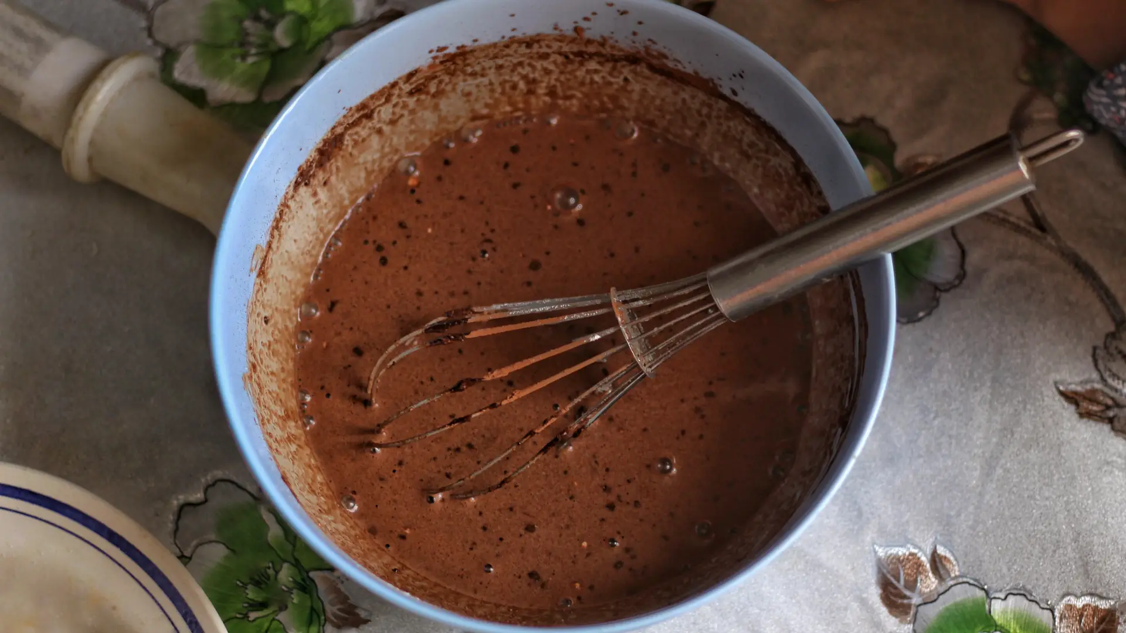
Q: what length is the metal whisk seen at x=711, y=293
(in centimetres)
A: 22.5cm.
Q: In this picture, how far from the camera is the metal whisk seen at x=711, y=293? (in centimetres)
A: 35.1cm.
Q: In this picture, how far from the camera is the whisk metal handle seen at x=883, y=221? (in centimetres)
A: 31.6cm.
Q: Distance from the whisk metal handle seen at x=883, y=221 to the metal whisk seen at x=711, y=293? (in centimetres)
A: 5.8cm.
